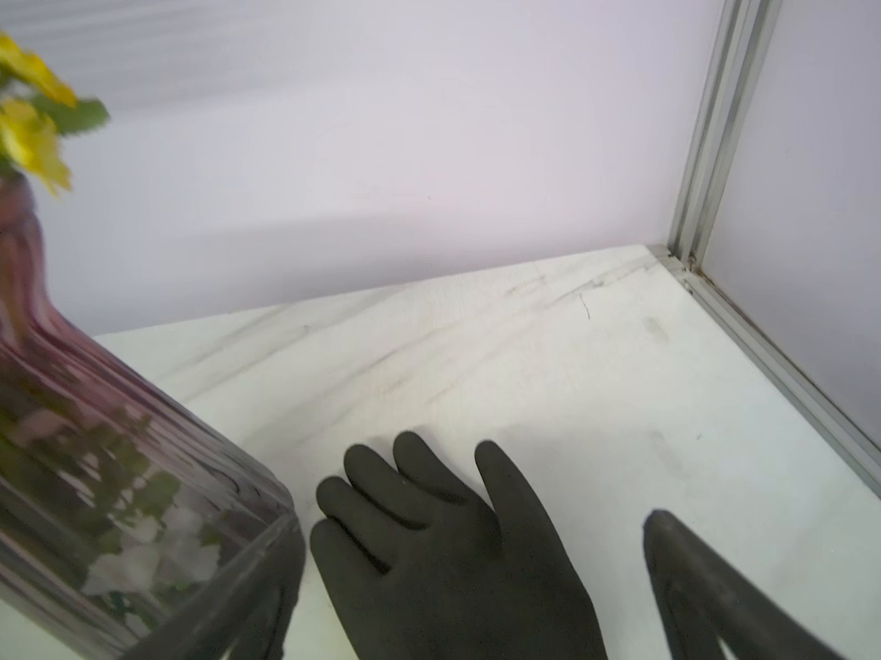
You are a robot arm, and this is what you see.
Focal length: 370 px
If I'm facing the camera, should I look to my right or left of the black glove located at [449, 578] to find the vase located at [118, 521]?
1. left 2. right
Answer:
2
Suppose the vase located at [118, 521] gets carried past the black glove located at [449, 578] to its far side. Would it go left or right across the image?
1. right 2. left
Answer:
1
